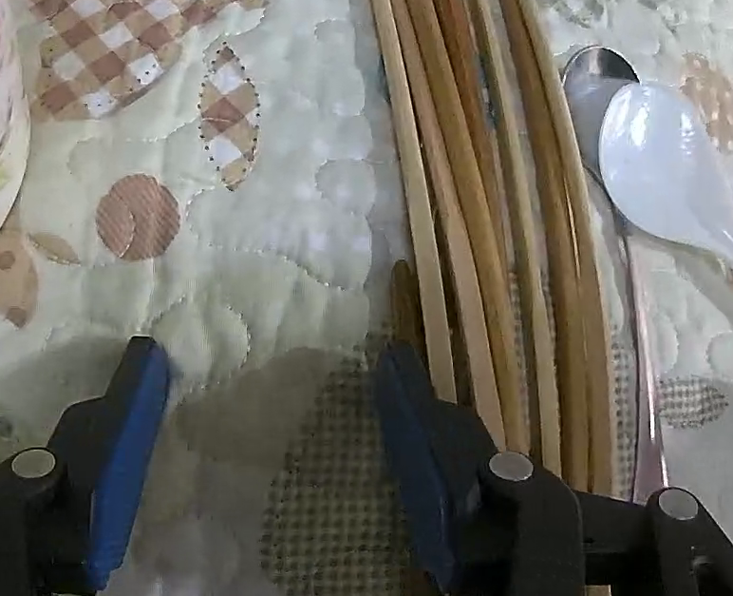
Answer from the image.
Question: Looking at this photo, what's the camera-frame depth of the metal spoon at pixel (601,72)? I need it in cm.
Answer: 16.9 centimetres.

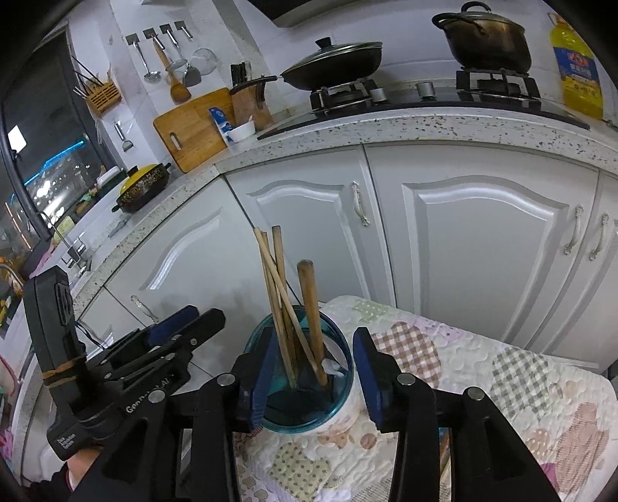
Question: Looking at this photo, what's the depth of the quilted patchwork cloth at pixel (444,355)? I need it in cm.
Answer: 27.6 centimetres.

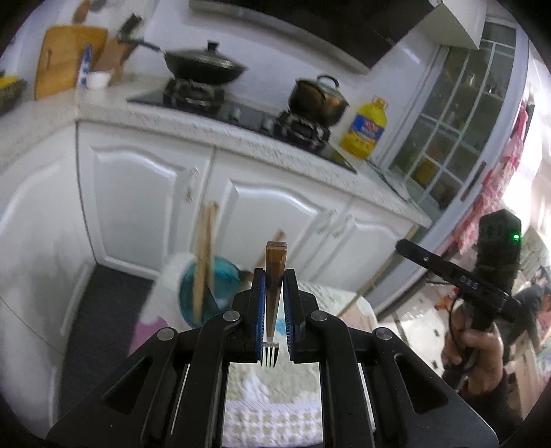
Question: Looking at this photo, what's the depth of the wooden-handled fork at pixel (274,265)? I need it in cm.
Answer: 11.6 centimetres.

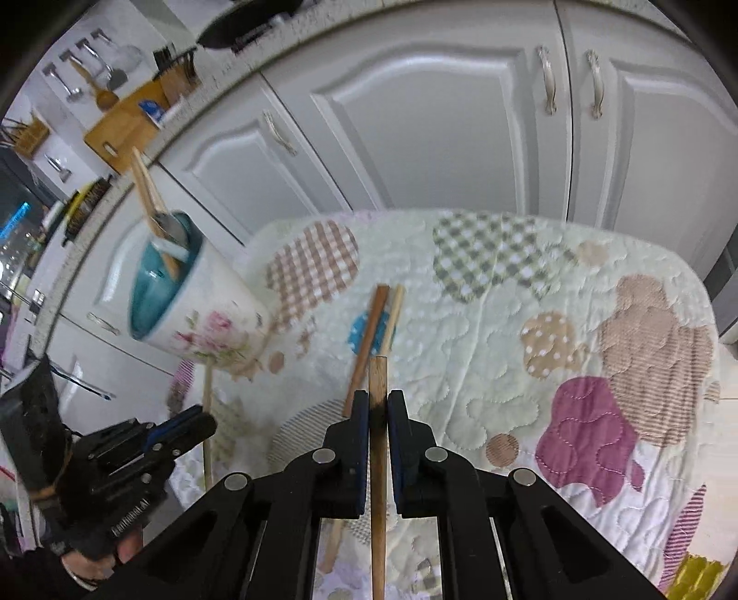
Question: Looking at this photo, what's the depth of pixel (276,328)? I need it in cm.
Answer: 28.1 centimetres.

